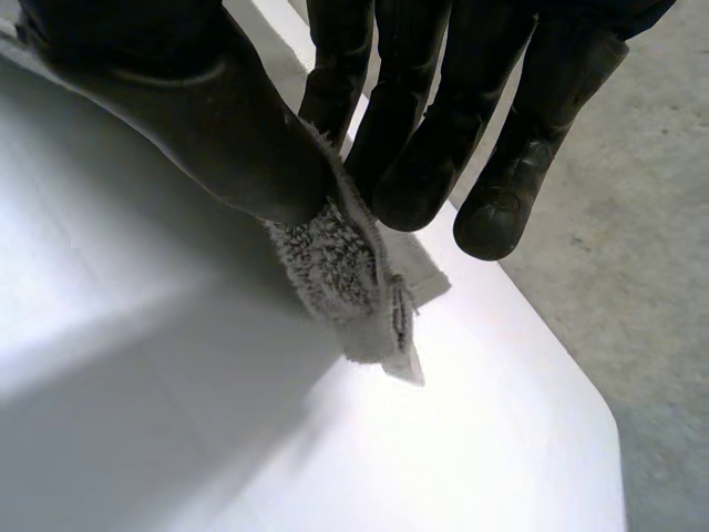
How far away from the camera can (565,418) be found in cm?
50.5

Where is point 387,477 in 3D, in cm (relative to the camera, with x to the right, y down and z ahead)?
(2.3, 13.6, 27.5)

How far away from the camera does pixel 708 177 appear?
517mm

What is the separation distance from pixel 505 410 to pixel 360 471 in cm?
22.0

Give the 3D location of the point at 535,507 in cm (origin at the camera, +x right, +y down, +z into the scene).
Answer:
(15.8, 21.0, 37.0)

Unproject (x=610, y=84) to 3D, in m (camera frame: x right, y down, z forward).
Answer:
(0.325, -0.221, 0.539)

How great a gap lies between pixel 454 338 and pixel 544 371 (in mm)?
180

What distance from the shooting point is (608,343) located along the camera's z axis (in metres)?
0.616

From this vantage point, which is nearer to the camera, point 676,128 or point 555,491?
point 555,491

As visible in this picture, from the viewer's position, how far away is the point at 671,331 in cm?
57.5

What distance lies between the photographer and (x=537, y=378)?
517 millimetres

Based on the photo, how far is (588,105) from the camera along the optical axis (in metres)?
0.556

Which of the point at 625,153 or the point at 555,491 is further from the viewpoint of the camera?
the point at 625,153

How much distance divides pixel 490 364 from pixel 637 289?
277 mm

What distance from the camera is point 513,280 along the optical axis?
65.6 centimetres

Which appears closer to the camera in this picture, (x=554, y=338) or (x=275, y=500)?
(x=275, y=500)

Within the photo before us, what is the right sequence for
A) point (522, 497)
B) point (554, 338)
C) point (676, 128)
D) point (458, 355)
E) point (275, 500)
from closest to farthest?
1. point (275, 500)
2. point (522, 497)
3. point (458, 355)
4. point (676, 128)
5. point (554, 338)

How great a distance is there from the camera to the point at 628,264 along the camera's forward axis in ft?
1.900

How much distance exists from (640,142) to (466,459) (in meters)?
0.452

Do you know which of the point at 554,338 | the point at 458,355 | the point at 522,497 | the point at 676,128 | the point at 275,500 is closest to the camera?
the point at 275,500

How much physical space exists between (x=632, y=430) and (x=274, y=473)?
2.034ft

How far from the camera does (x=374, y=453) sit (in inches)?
10.93

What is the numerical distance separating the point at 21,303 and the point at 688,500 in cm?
82.4
